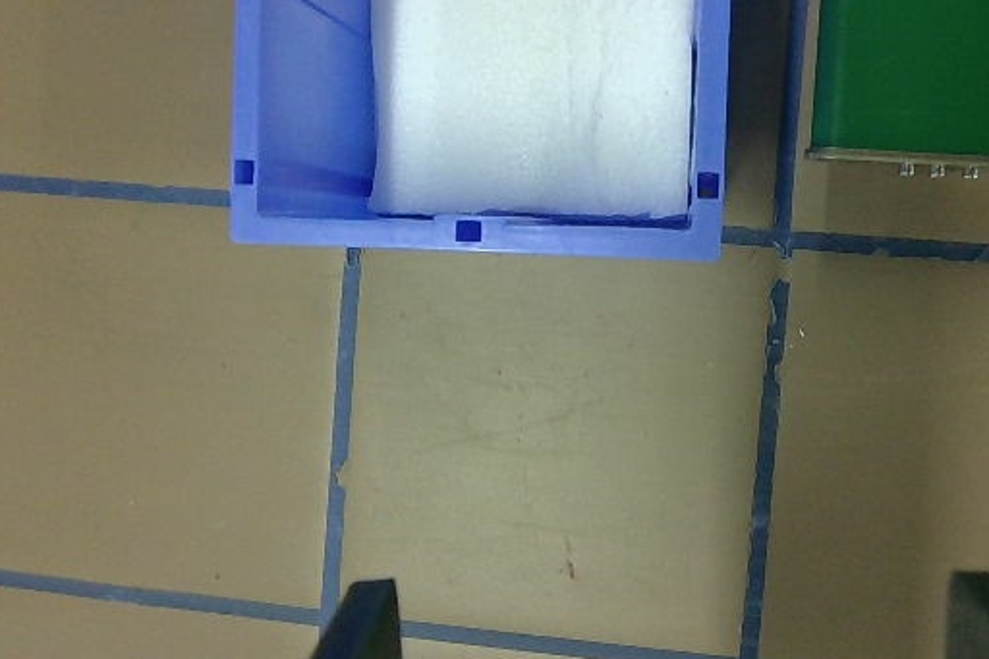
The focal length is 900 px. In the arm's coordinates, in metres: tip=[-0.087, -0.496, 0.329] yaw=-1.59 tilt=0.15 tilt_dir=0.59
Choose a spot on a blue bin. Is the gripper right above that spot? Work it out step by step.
Blue bin: pixel (306, 103)
Going straight down, the gripper lands at: (676, 384)
Offset right in the image ≈ -0.164 m
Offset up in the image ≈ 0.141 m
Image right, in the arm's axes = (cos(yaw), sin(yaw)) = (cos(-1.59), sin(-1.59)) = (-0.019, -1.000)
Image up, in the arm's axes = (-sin(yaw), cos(yaw)) = (1.000, -0.019)
Move = offset right * image right + offset up * image up = -0.164 * (-0.019, -1.000) + 0.141 * (1.000, -0.019) = (0.144, 0.161) m
Target = tip + move = (-0.087, -0.496) + (0.144, 0.161) = (0.057, -0.335) m
Length of the move = sqrt(0.144^2 + 0.161^2) = 0.216 m
Lined up (within 0.02 m)? 0.216 >= 0.02, so no
